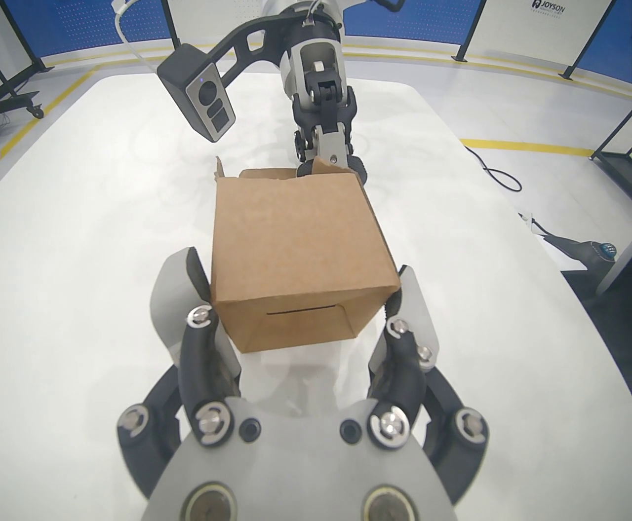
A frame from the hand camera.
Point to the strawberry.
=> No strawberry in this image
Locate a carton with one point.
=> (296, 245)
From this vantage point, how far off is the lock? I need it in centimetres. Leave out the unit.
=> Not in frame
